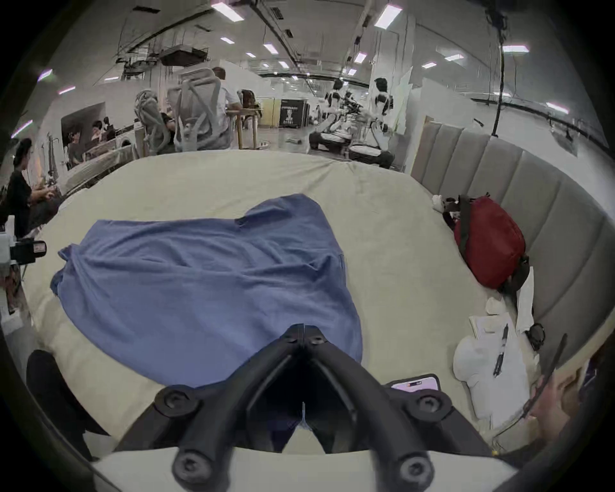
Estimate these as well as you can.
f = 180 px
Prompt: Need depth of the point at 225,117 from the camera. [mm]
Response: 1244 millimeters

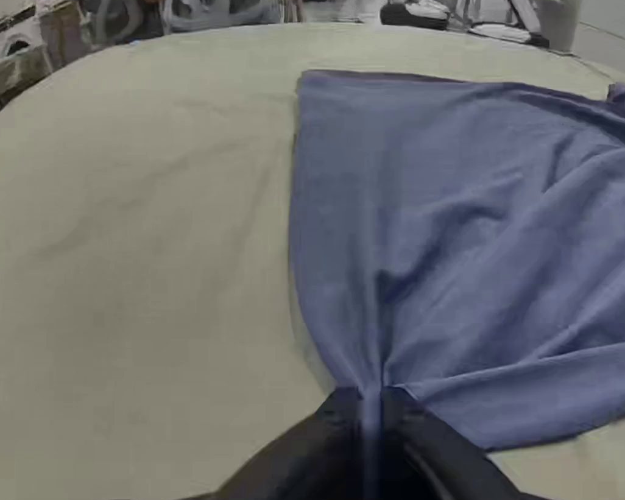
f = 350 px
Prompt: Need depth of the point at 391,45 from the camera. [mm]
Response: 587 millimeters

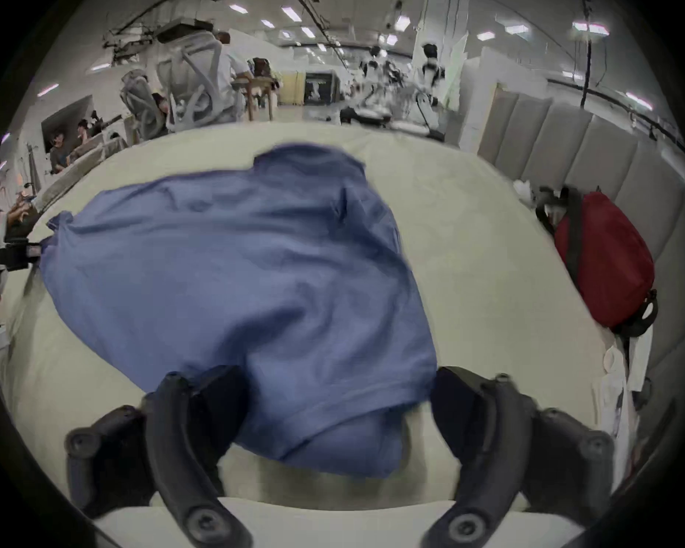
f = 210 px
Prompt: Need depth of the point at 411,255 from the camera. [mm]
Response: 200 millimeters

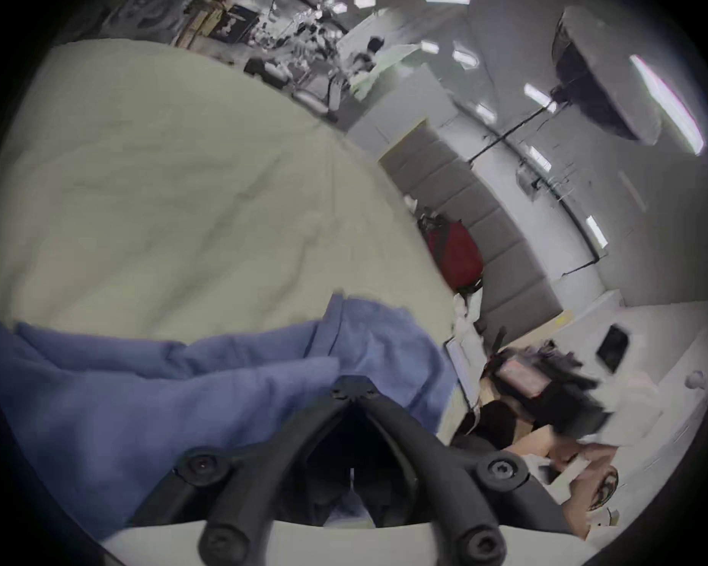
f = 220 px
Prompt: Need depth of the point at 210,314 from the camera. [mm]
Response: 126 millimeters

